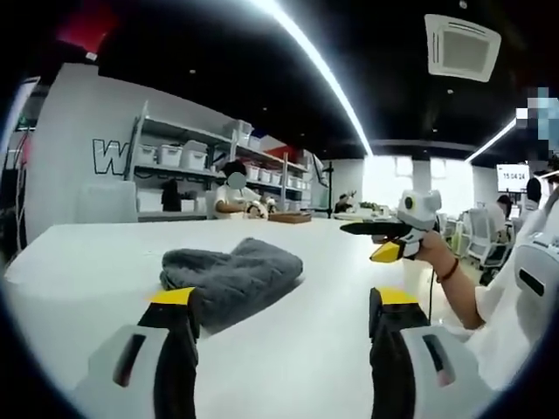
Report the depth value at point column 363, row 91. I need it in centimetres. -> 233.8
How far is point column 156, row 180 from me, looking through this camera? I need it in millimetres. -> 2229
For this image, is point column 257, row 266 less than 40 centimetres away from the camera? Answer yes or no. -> yes
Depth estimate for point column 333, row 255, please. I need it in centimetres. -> 55.2
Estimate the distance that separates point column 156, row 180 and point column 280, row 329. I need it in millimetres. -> 2796
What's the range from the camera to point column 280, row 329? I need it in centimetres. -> 19.5
